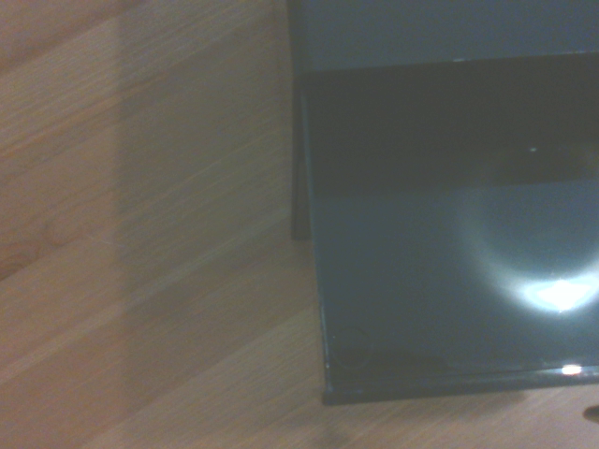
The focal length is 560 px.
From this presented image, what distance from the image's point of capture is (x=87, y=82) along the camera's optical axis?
315 millimetres

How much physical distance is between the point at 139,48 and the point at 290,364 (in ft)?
0.636

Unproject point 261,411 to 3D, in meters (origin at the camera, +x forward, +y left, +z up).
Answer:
(0.273, 0.017, -0.086)

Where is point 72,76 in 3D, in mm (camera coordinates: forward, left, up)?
(316, 124, 86)

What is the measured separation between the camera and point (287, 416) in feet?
0.893

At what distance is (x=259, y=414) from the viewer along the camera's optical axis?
0.893ft

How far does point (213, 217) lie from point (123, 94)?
0.288 ft

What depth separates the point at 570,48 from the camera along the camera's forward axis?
0.143m

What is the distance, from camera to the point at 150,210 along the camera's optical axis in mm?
297

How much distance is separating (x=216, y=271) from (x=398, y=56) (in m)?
0.174

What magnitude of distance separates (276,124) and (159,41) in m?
0.083

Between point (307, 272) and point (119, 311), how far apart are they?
0.096m

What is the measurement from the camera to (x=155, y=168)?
0.303m

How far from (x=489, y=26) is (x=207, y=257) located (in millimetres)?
186

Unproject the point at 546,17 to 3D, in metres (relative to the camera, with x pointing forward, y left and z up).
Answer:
(0.145, -0.063, 0.055)

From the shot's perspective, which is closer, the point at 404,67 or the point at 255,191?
the point at 404,67

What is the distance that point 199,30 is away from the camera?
32.4 centimetres

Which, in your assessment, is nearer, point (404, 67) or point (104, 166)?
point (404, 67)

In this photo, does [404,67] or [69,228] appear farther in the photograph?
[69,228]

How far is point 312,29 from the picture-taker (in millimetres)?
144

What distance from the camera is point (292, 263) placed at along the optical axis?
291 millimetres
